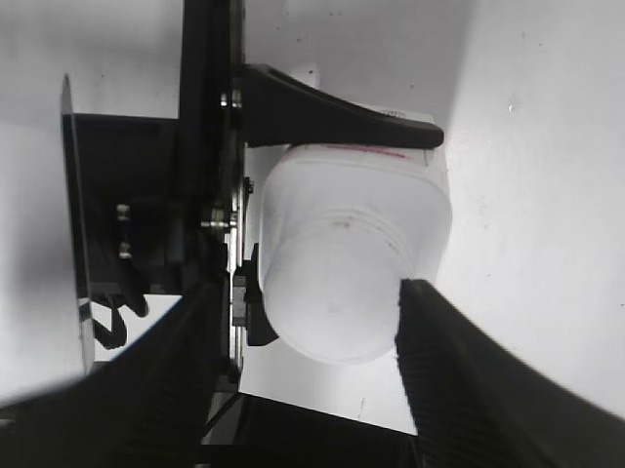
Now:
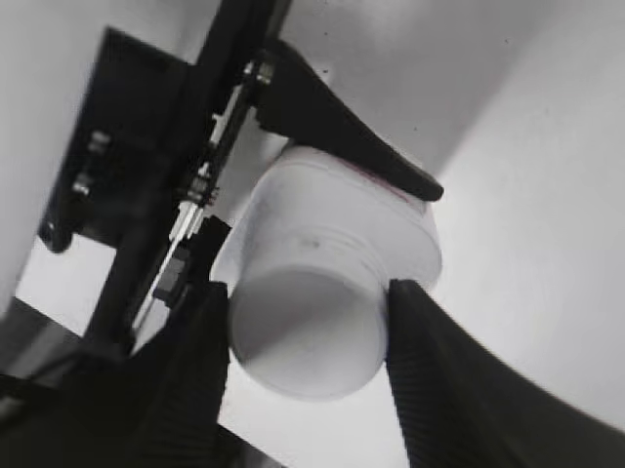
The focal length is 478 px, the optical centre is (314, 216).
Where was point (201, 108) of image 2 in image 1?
[197, 149]
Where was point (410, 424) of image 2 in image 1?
on the gripper
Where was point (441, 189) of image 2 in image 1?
[442, 133]
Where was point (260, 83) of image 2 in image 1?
[236, 109]
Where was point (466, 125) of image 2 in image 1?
[459, 63]
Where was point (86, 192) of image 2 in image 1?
[130, 256]
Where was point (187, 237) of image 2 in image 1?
[238, 265]
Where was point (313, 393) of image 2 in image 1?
[369, 357]
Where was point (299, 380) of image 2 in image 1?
[351, 350]
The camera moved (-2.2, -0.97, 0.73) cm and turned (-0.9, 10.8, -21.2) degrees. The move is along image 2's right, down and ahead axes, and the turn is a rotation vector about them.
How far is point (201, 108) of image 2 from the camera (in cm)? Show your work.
In image 1: (197, 149)
Lens distortion: small
Without the rotation = (197, 149) rotated by (0.9, -10.8, 21.2) degrees = (134, 80)
Shift in x = 134 − 201 = -67 px
Pixels from centre = 134 − 314 = -180 px
Depth = (focal length × move right − pixels from centre × move ahead) ÷ shift = (478 × (-2.2) − (-180) × 0.73) ÷ (-67) = (-1051.6 − (-131.4)) ÷ (-67) = -920.2 ÷ (-67) = 13.7 cm
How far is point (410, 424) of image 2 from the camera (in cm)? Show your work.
In image 1: it moves with the camera, so can't triangulate
Depth by eye ≈ 10.0 cm
